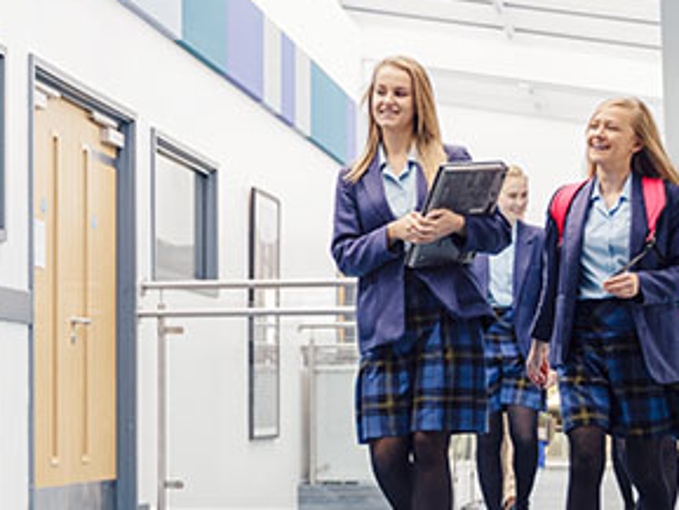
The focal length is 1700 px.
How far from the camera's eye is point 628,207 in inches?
173

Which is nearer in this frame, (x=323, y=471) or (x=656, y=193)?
(x=656, y=193)

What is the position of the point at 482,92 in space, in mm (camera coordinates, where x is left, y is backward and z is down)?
(-1394, -16927, -1586)

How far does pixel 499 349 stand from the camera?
20.5ft

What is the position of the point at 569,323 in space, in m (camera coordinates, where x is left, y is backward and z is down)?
(-0.57, -4.31, 0.17)

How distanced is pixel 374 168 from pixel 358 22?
414 inches

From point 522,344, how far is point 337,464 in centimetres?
222

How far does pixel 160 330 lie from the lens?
26.3ft

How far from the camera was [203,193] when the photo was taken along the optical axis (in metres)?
9.60

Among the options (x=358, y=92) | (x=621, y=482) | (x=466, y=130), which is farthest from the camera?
(x=466, y=130)

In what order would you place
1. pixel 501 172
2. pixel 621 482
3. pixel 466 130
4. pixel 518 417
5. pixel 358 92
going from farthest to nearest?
pixel 466 130, pixel 358 92, pixel 621 482, pixel 518 417, pixel 501 172

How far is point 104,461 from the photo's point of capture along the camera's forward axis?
25.2ft

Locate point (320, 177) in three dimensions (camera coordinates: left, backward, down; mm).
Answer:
(142, -12702, -576)

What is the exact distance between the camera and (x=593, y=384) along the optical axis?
4314 mm

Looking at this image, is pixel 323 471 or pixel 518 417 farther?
pixel 323 471

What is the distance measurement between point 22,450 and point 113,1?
7.99 ft

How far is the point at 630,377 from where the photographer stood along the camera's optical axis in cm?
431

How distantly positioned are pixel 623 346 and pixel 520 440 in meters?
2.01

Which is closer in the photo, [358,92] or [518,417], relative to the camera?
[518,417]

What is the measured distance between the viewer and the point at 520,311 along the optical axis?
224 inches

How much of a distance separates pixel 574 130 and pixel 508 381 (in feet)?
39.0

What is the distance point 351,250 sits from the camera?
4306mm

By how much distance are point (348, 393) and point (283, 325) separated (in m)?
0.49
